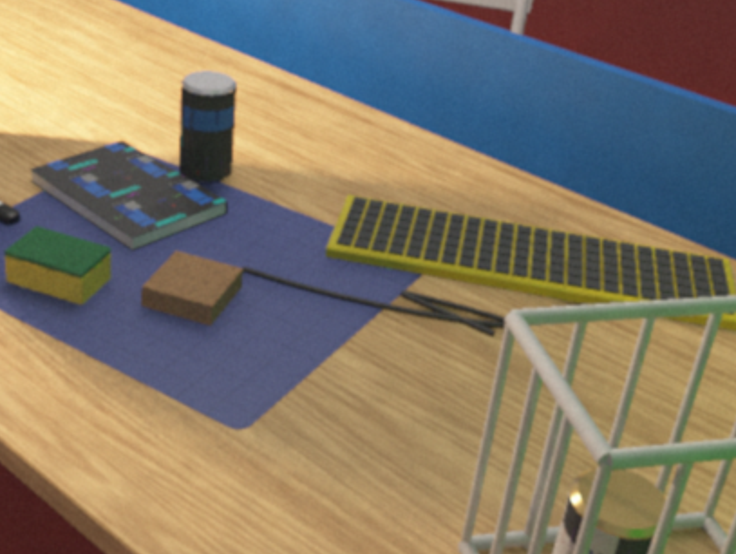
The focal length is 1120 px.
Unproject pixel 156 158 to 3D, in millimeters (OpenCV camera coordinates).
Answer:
(-265, -149, 1379)

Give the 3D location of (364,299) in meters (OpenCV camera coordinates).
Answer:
(-0.004, 0.023, 1.146)

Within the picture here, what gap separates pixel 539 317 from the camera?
29.94 inches

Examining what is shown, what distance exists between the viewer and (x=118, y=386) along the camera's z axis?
99.3 cm

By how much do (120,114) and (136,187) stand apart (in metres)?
0.242

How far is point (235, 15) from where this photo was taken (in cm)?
184.4

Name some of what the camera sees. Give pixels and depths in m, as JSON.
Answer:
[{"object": "can", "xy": [207, 125], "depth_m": 1.291}, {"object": "book", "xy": [129, 194], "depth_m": 1.259}, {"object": "keyboard", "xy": [527, 257], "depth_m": 1.234}]

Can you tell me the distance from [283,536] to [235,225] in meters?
0.479

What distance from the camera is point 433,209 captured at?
1.312 metres

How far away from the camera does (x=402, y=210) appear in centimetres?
129.4

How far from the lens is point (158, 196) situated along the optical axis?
1.262 metres

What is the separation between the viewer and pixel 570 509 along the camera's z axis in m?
0.768

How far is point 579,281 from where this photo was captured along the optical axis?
3.947ft
